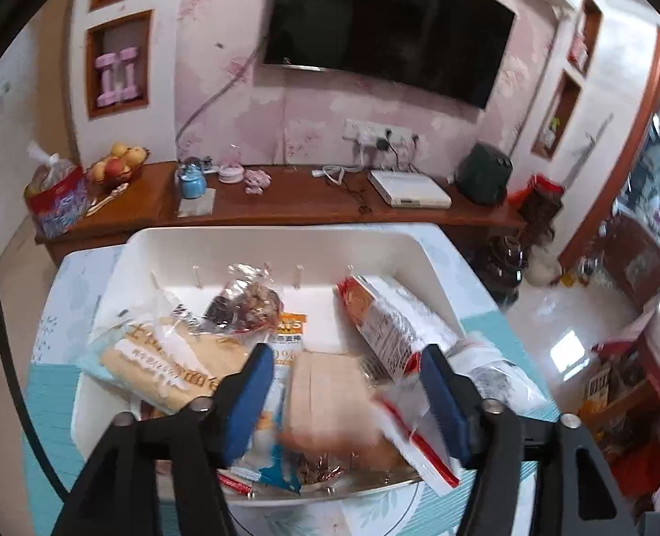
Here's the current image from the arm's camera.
(1) How far is the surface at (510, 96) from where the picture was taken?
Solution: Approximately 113.1 centimetres
(2) How much distance lies between the surface at (495, 335) and the surface at (588, 269), point to point?
Solution: Approximately 219.9 centimetres
(3) Which is more close to camera, the surface at (452, 440) or the surface at (487, 110)?
Solution: The surface at (452, 440)
(4) What's the camera depth reading for the surface at (588, 269)?
Solution: Approximately 156.3 centimetres
(5) Range to the surface at (148, 427)?
Solution: Approximately 6.2 centimetres
(6) What depth would a depth sensor at the camera report for the surface at (495, 335)?
Solution: Approximately 33.3 centimetres
(7) what's the real distance the surface at (452, 440) to the surface at (259, 356)
Solution: Approximately 7.5 centimetres
(8) what depth is the surface at (259, 356) at
Solution: Approximately 10.3 centimetres
